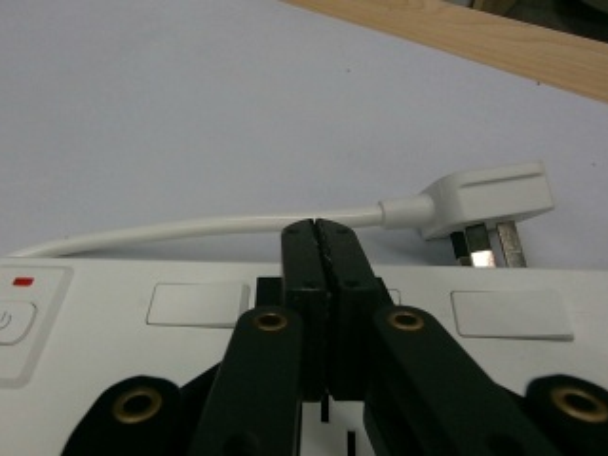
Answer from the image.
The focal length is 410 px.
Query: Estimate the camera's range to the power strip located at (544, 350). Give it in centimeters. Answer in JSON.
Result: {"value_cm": 11}
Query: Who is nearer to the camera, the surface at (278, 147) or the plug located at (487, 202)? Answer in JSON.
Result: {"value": "plug located at (487, 202)"}
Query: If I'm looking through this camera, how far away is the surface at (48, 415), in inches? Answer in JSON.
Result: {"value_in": 4}
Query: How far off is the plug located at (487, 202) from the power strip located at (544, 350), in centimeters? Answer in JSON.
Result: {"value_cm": 5}
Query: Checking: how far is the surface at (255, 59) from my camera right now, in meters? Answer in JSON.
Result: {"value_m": 0.24}
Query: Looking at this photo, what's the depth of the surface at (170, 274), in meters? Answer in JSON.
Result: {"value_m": 0.12}
